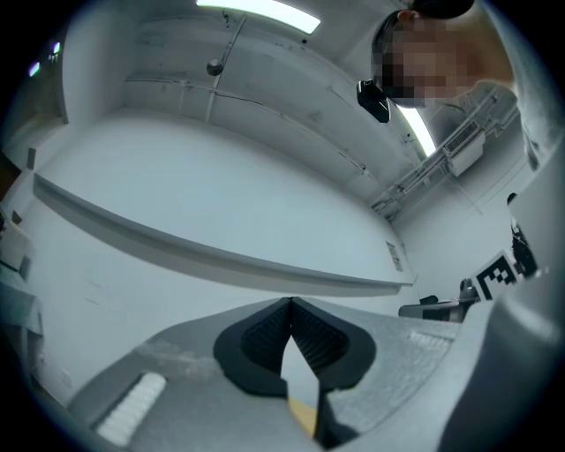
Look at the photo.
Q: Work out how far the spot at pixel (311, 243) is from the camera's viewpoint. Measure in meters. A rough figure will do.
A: 1.1
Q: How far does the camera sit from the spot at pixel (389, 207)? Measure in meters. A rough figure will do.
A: 2.4
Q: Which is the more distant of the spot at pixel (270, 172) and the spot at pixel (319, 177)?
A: spot at pixel (319, 177)
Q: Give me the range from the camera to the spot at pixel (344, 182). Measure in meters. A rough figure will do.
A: 2.1
